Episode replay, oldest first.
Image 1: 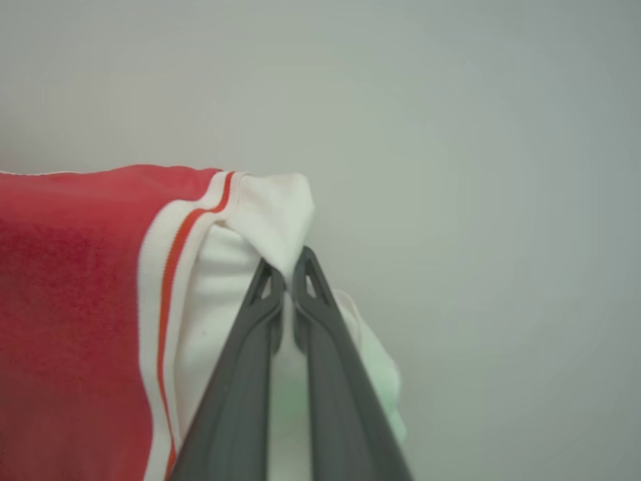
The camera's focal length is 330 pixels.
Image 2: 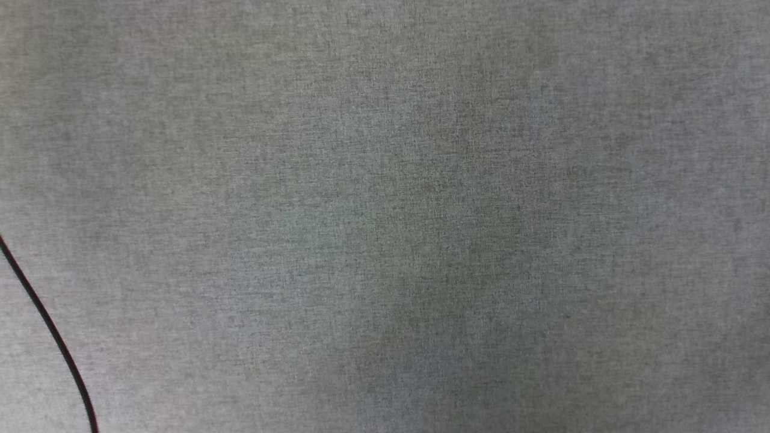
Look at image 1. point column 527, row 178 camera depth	21.7cm
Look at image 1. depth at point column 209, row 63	20.3cm
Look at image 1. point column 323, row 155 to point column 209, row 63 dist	9.6cm
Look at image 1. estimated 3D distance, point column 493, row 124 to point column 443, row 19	7.0cm
